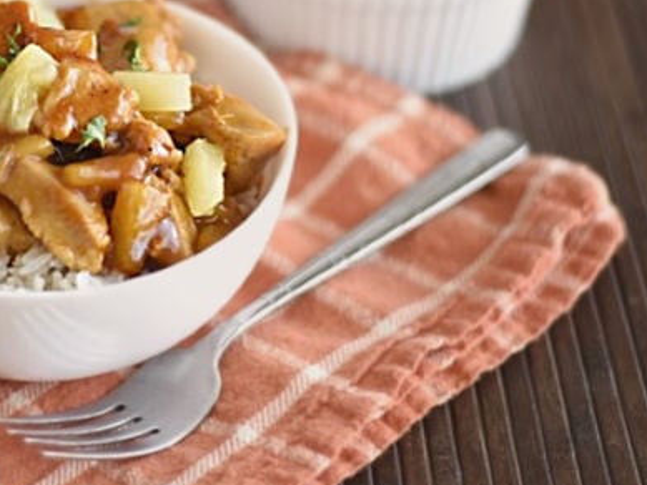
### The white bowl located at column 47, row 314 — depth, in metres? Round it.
0.65m

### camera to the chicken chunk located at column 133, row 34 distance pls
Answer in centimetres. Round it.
70cm

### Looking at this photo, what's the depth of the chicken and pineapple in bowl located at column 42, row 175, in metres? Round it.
0.65m

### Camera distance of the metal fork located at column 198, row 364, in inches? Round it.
27in

